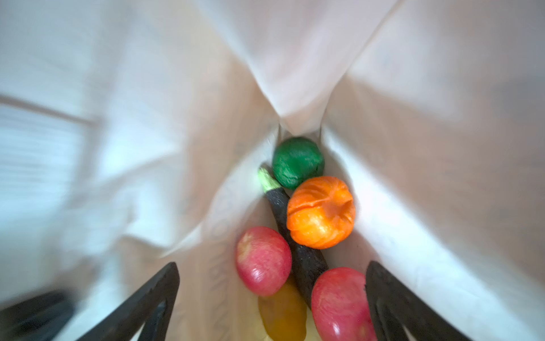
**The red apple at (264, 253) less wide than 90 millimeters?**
yes

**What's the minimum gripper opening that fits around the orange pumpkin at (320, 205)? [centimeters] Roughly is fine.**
Best guess: 7 centimeters.

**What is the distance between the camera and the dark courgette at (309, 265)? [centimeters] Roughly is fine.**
It's roughly 21 centimeters from the lens.

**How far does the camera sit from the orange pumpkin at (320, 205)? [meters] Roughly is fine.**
Maybe 0.18 meters.

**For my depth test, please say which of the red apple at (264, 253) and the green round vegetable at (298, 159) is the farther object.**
The green round vegetable, it's more distant.

